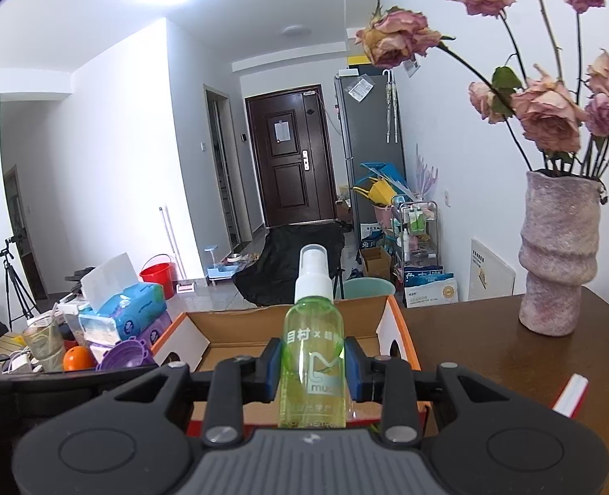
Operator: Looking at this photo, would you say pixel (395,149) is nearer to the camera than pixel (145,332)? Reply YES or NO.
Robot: NO
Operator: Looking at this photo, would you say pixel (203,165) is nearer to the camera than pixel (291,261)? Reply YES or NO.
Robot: NO
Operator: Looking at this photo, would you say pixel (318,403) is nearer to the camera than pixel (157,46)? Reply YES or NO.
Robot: YES
